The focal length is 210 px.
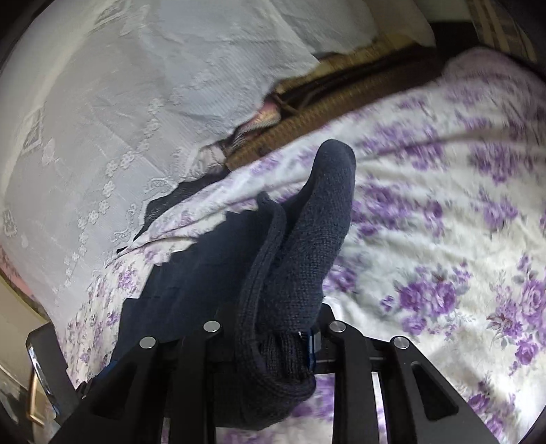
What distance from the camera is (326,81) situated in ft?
1.304

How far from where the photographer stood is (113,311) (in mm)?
311

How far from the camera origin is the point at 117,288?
0.355m

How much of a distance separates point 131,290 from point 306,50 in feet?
1.936

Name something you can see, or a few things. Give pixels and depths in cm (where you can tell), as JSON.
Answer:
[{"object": "sheet", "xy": [447, 222], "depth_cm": 12.4}, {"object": "navy garment", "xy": [308, 246]}]

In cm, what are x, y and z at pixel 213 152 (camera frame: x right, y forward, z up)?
(-14.2, 47.8, 16.7)

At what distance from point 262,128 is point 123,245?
0.552m

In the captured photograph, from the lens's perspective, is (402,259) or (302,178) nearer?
(402,259)

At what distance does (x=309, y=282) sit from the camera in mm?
92

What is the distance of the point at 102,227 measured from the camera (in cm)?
51.2

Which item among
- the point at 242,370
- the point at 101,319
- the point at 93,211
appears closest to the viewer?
the point at 242,370

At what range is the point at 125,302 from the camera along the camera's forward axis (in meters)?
0.279

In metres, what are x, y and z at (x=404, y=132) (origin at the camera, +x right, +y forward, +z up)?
(0.140, 0.183, 0.097)

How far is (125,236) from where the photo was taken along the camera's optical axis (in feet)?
1.806

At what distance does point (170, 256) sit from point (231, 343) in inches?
10.50

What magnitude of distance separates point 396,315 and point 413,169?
13.6 centimetres

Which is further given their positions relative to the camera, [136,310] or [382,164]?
[136,310]

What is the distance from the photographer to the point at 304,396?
2.43 inches
